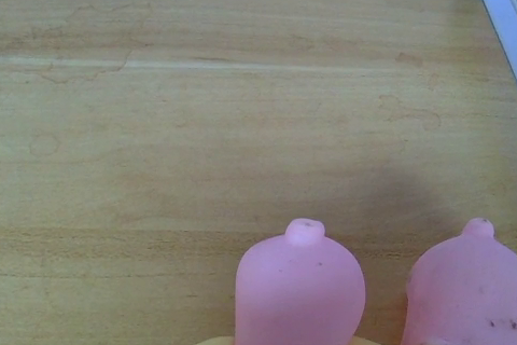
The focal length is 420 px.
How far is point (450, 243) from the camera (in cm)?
10.2
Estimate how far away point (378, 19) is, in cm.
17.7
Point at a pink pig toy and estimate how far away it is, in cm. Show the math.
Location: (299, 281)
Edge pixels: (235, 330), (350, 340)
Apparent span = √((350 − 235)² + (340 − 330)²) = 115 px
True span ≈ 2.1 cm
Depth = focal length × true span ÷ apparent span = 420 × 2.1 ÷ 115 = 7.7 cm
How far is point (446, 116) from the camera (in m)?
0.15
